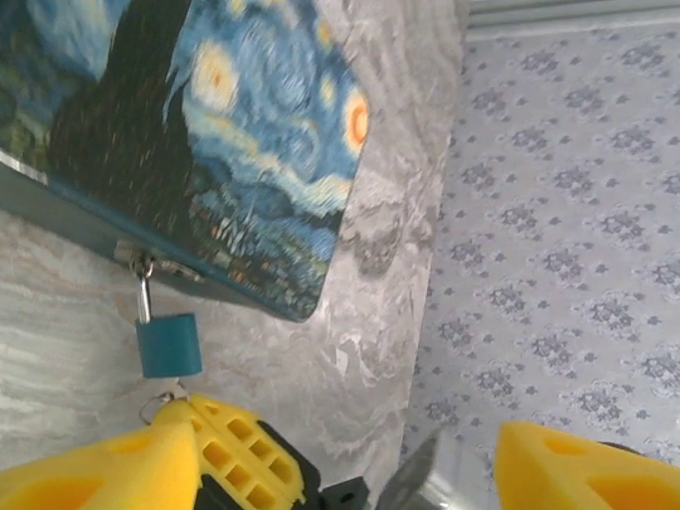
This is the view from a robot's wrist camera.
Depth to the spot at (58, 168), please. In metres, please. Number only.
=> 0.12
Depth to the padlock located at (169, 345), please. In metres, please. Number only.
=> 0.19
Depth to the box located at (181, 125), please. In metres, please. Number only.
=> 0.16
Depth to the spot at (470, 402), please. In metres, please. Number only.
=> 0.69
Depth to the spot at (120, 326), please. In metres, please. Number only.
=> 0.23
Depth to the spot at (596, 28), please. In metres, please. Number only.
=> 0.69
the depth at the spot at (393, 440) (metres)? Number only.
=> 0.62
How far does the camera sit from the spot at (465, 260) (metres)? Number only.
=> 0.72
